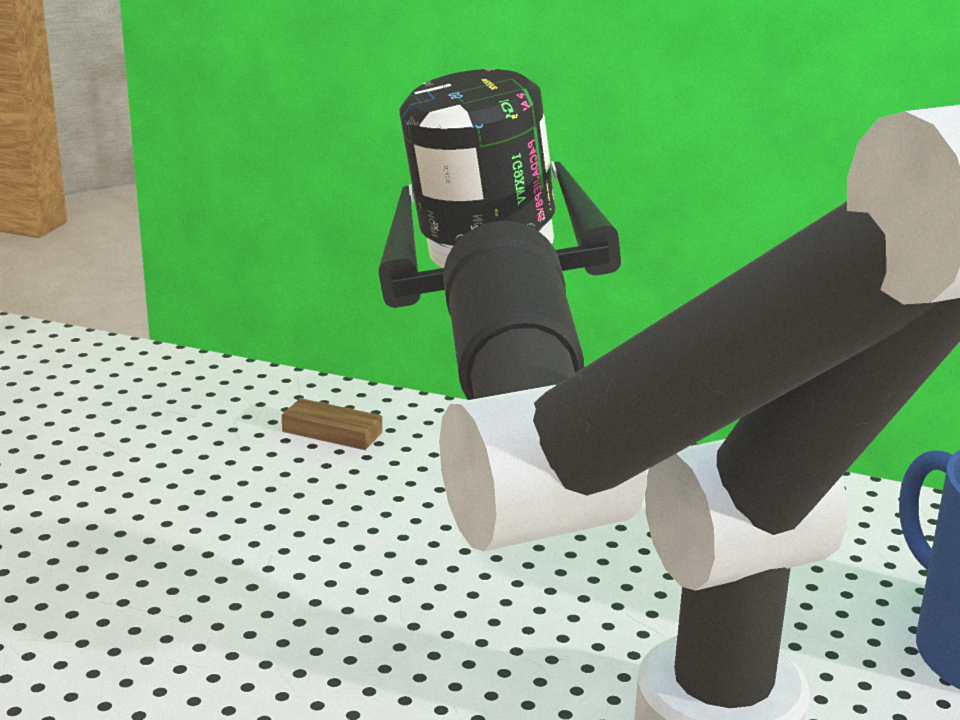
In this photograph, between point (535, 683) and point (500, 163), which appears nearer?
point (535, 683)

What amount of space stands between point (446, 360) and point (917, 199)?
0.84 m

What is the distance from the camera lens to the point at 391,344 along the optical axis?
4.158 feet

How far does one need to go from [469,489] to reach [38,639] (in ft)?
0.92

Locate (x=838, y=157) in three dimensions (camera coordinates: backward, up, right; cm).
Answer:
(-106.6, 14.6, 25.9)

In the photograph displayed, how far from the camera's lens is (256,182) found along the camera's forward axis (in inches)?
49.11

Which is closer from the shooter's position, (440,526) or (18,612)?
(18,612)

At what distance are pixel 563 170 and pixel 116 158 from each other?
2.65 m

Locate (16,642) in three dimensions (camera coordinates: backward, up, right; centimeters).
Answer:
(-72.1, -13.8, -22.7)

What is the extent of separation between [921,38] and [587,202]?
382 millimetres

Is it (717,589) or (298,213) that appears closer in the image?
(717,589)

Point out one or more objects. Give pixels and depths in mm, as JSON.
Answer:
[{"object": "jar", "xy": [477, 155], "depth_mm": 788}]

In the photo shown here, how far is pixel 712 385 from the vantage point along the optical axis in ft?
1.63

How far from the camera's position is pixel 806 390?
0.52 meters

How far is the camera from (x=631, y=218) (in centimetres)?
114.2

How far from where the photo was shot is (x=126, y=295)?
109.43 inches

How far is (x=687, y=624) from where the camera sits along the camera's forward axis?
630 mm

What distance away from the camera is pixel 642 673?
65.6cm
